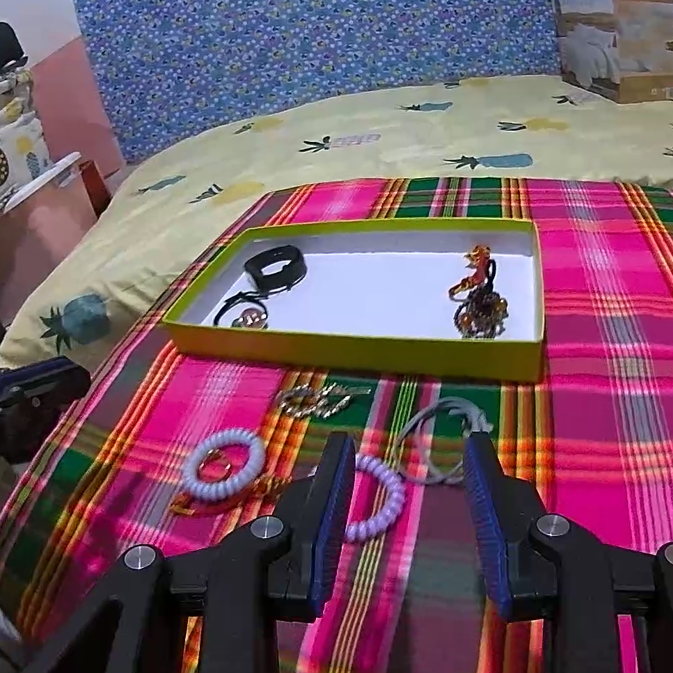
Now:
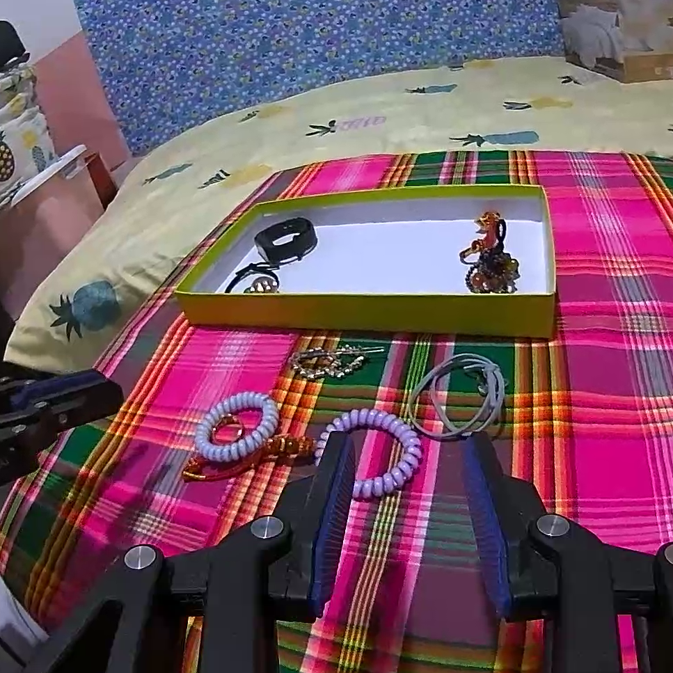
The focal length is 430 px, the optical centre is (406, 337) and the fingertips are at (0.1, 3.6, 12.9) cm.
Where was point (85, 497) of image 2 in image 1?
[74, 525]
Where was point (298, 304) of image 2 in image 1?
[285, 340]
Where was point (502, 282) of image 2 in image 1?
[490, 323]
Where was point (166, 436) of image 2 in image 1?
[154, 468]
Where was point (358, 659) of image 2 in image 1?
out of view
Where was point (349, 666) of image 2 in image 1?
out of view
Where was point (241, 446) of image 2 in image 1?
[228, 485]
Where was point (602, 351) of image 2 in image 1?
[587, 396]
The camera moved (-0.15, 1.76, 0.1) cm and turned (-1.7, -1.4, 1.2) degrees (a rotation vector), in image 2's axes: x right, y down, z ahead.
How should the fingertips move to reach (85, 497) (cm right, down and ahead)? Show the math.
Match in image 1: (74, 525)
Lens distortion: too large to triangulate
Depth ≈ 20.6 cm
Right of the camera ≈ -20.9 cm
Down from the camera ≈ 10.4 cm
From the fingertips = (right, down, depth) - fingertips = (-20.9, 10.4, 20.6) - (0.1, 3.6, 12.9) = (-21.0, 6.8, 7.7) cm
Between the fingers? no
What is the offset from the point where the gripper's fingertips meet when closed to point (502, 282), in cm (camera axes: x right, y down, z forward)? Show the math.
Match in image 1: (490, 323)
Lens distortion: small
Without the rotation = (490, 323) rotated by (1.7, 1.4, -1.2) degrees = (501, 308)
Parallax in y = 308 - 282 = 26 px
Pixels from centre = 308 - 337 = -29 px
Depth = (focal length * move down - pixels from centre * move ahead) / parallax = (430 * 1.76 - (-29) * 0.1) / 26 = (756.8 - (-2.9)) / 26 = 759.7 / 26 = 29.2 cm
Right of the camera ≈ 6.7 cm
Down from the camera ≈ -3.8 cm
From the fingertips = (right, down, depth) - fingertips = (6.7, -3.8, 29.2) - (0.1, 3.6, 12.9) = (6.6, -7.4, 16.3) cm
Between the fingers? no
